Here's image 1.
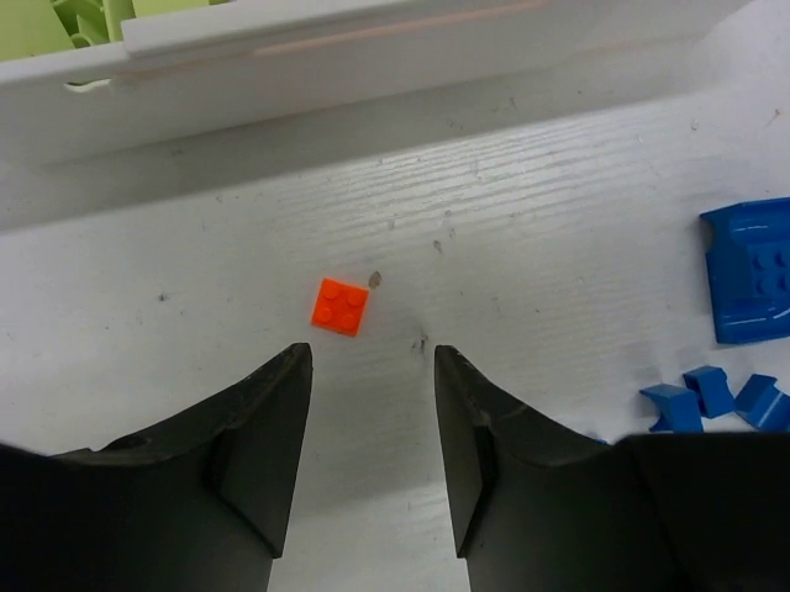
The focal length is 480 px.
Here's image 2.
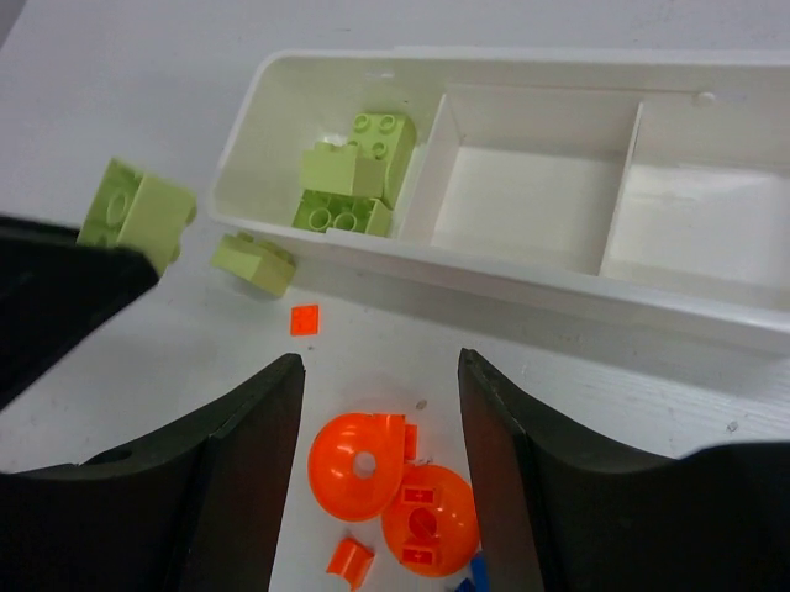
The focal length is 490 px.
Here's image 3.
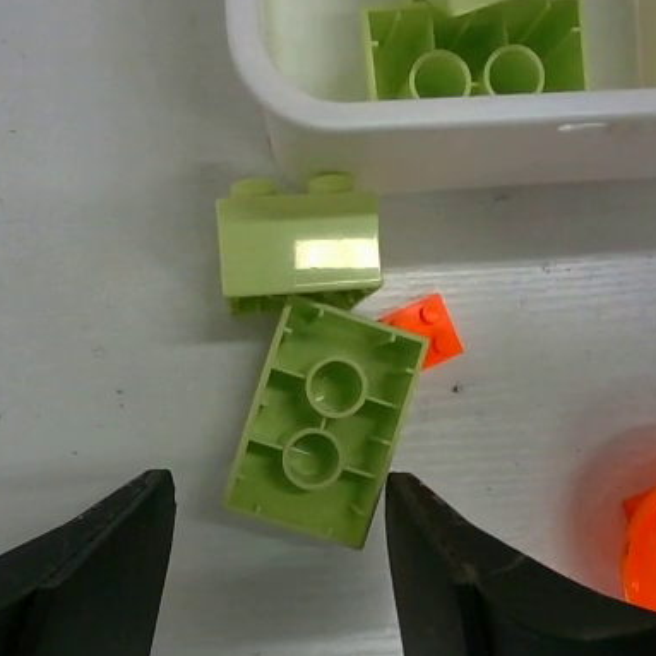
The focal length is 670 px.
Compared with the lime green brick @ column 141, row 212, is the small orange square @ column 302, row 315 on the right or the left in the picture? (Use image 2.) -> right
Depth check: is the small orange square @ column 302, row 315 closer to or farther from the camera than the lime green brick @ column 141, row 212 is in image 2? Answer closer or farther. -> farther
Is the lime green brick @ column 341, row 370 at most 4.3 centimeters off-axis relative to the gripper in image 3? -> yes
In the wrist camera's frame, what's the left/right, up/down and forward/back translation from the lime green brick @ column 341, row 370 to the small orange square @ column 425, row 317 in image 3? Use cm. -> right by 2.1 centimeters; up by 1.4 centimeters; forward by 1.8 centimeters
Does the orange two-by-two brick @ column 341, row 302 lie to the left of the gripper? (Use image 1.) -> yes
